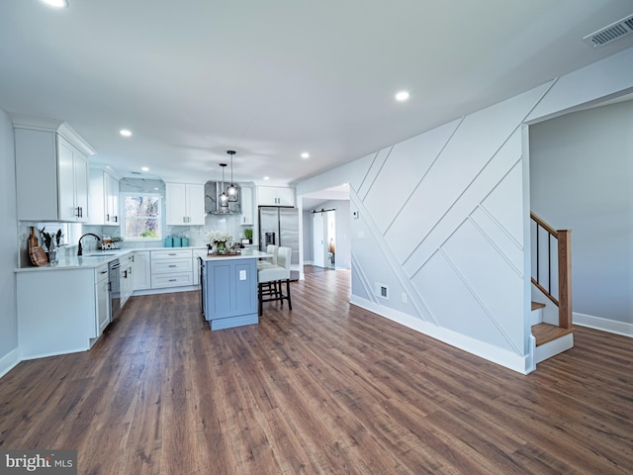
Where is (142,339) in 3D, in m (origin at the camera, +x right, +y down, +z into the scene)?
(-2.15, 1.27, 3.44)

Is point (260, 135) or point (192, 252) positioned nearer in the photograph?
point (260, 135)

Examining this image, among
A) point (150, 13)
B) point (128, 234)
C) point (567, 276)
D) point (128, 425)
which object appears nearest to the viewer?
point (150, 13)

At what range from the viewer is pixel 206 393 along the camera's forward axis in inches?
89.9

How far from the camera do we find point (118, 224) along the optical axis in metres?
5.66

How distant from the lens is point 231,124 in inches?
124

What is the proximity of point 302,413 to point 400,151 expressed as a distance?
3347 millimetres

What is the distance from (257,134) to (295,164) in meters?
1.71

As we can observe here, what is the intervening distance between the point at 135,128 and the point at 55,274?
6.10 ft

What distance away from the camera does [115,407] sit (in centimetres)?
212

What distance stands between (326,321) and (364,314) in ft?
2.19

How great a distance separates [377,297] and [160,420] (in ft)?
10.5

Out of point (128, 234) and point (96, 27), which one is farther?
point (128, 234)

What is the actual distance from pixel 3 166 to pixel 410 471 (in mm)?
4308

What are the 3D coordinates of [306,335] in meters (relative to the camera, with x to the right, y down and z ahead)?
(-0.13, 1.24, 3.51)

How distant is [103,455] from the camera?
165 cm

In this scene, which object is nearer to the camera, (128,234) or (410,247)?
(410,247)

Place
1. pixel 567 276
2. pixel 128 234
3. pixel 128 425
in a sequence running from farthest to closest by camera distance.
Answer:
pixel 128 234 → pixel 567 276 → pixel 128 425

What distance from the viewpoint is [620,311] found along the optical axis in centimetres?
339

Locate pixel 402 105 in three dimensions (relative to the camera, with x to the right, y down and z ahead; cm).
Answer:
(84, -130, 274)

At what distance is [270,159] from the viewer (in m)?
4.77

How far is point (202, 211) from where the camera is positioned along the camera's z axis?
657cm

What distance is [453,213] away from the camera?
316cm
